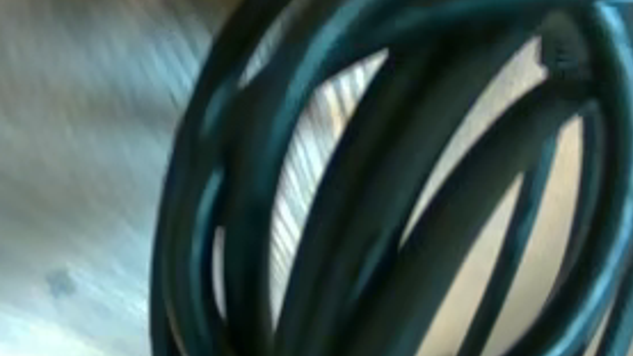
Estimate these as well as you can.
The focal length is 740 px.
* **the spot at (476, 176) / the spot at (394, 311) distance (cm):** 1.8
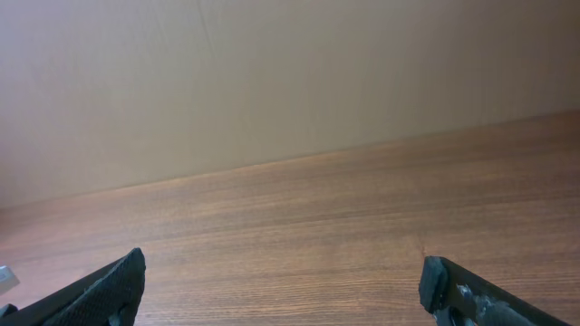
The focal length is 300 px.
* **the spot at (492, 154) / the spot at (268, 105) distance (cm):** 40.4
